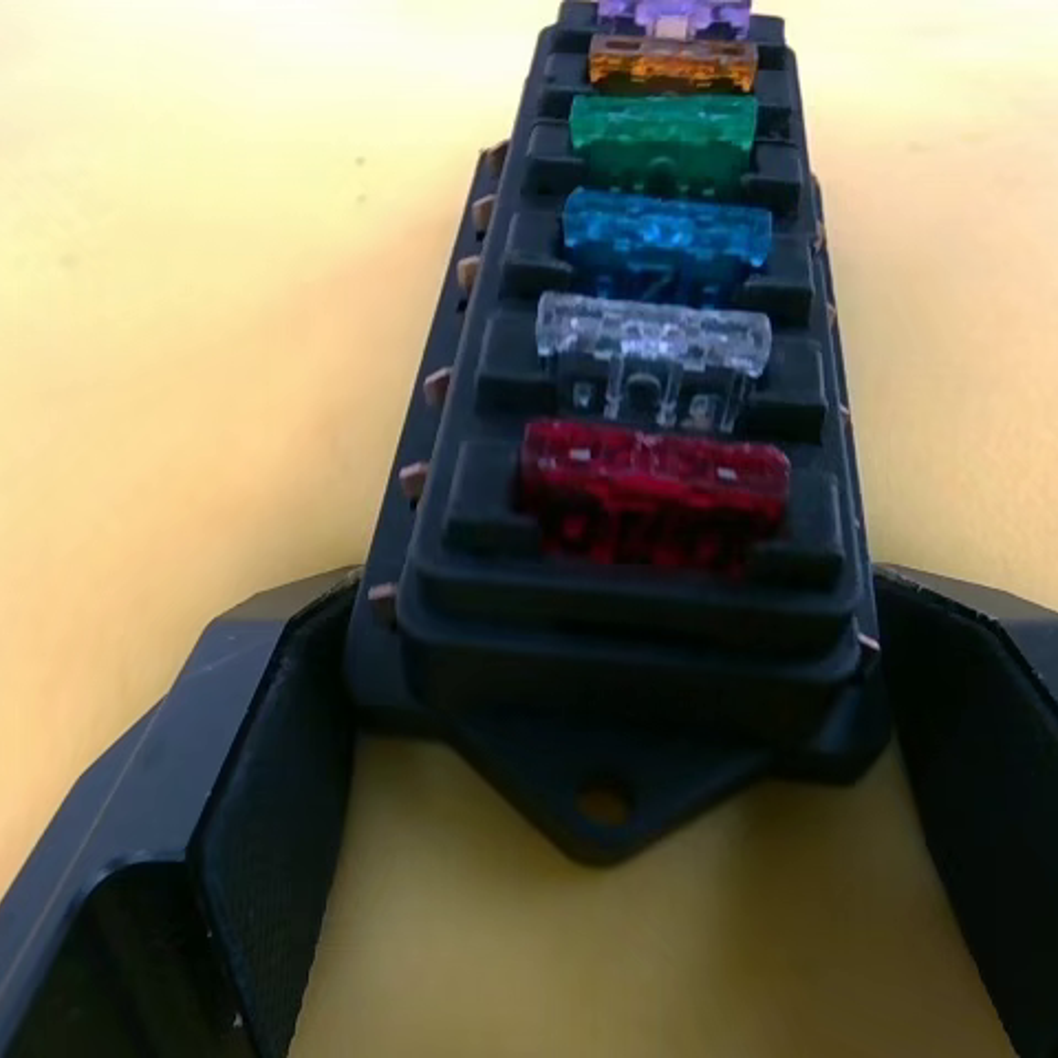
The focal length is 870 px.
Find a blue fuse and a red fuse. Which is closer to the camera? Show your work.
Blue fuse: pixel (638, 247), depth ≈ 9.6 cm
Red fuse: pixel (613, 494), depth ≈ 7.3 cm
Comparison: 7.3 < 9.6
Closer to the camera: red fuse
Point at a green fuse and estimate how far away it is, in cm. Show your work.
Pixel: (653, 144)
Endpoints: (574, 146), (750, 146)
Size in pixels = 750 - 574 = 176 px
True size ≈ 2.2 cm
Depth = focal length * true size / size in pixels = 870 * 2.2 / 176 = 10.9 cm
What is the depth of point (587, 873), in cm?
8.2
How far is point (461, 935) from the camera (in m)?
0.079
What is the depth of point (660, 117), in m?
0.109
